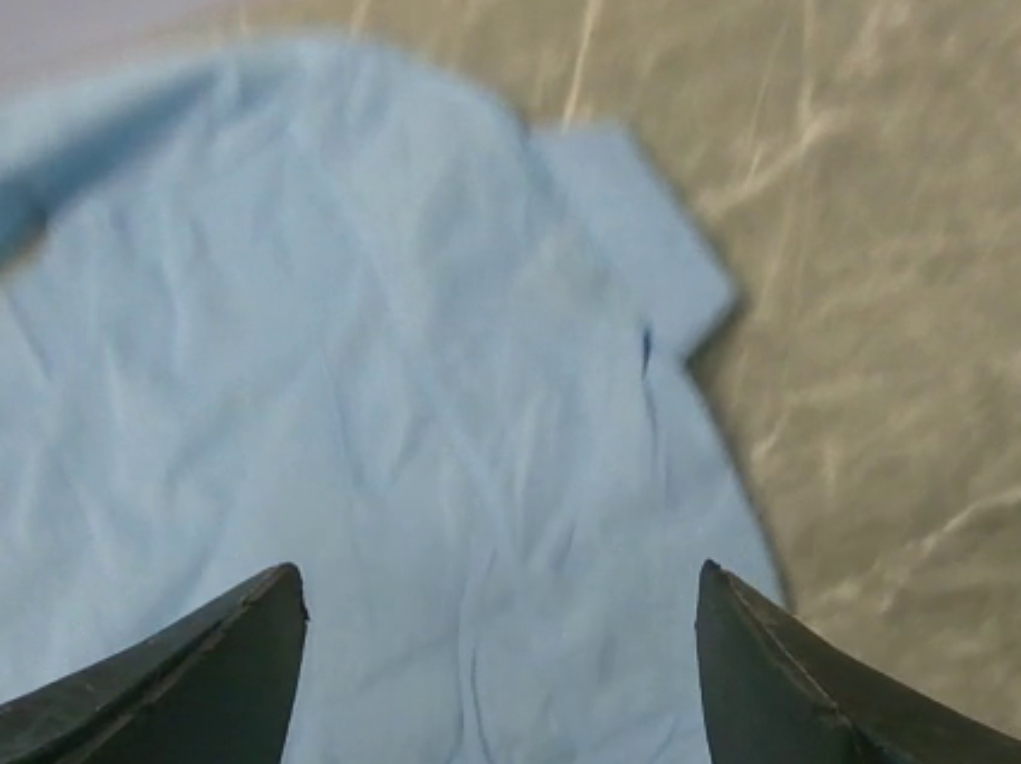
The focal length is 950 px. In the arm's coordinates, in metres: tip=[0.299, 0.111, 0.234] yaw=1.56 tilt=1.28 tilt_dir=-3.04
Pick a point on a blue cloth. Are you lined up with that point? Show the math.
Blue cloth: at (335, 323)
Going straight down, the gripper lands at: (724, 745)
Gap right in the picture ~ -0.178 m
Gap up in the picture ~ 0.208 m
Picture right, in the arm's axes = (cos(yaw), sin(yaw)) = (cos(1.56), sin(1.56)) = (0.011, 1.000)
Picture up, in the arm's axes = (-sin(yaw), cos(yaw)) = (-1.000, 0.011)
Move = gap right * picture right + gap up * picture up = -0.178 * (0.011, 1.000) + 0.208 * (-1.000, 0.011) = (-0.210, -0.176) m
New position = tip + move = (0.299, 0.111) + (-0.210, -0.176) = (0.089, -0.065) m
Distance to move = sqrt((-0.210)**2 + (-0.176)**2) = 0.274 m
Lined up (within 0.02 m)? 0.274 >= 0.02, so no
